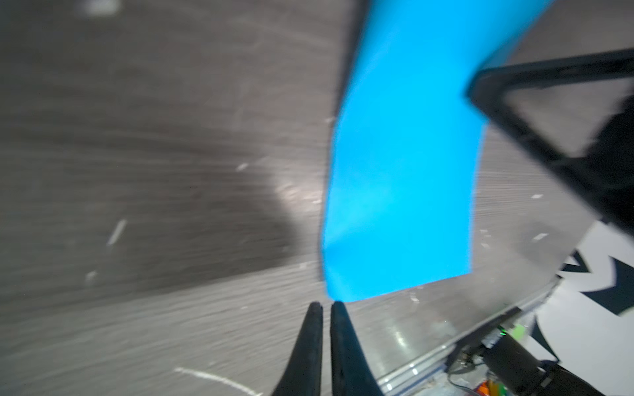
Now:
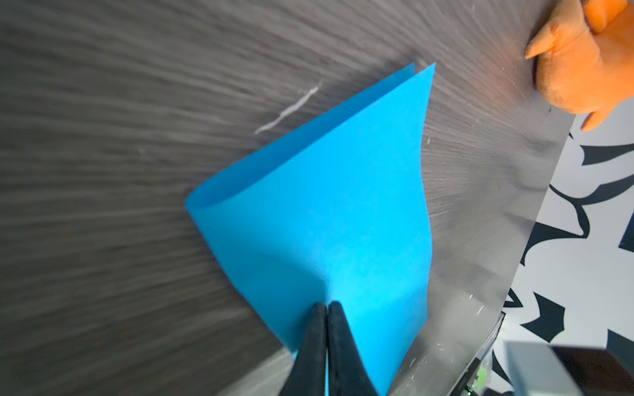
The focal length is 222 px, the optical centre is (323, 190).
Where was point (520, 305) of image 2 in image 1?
[587, 270]
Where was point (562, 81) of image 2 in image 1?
out of view
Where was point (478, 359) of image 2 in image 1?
[519, 309]
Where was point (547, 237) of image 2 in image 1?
out of view
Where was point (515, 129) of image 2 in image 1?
out of view
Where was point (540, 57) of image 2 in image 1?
out of view
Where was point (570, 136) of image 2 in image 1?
out of view
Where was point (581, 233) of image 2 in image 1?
out of view
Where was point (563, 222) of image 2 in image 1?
out of view
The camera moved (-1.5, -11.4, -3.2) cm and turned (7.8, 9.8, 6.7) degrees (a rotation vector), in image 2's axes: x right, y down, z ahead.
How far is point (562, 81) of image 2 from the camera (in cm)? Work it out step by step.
Match in image 1: out of view, so can't triangulate
Estimated depth ≈ 18.2 cm
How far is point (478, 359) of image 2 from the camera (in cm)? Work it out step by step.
Match in image 1: (519, 309)
Lens distortion: small, but non-square pixels can throw off triangulation
Estimated depth ≈ 46.5 cm
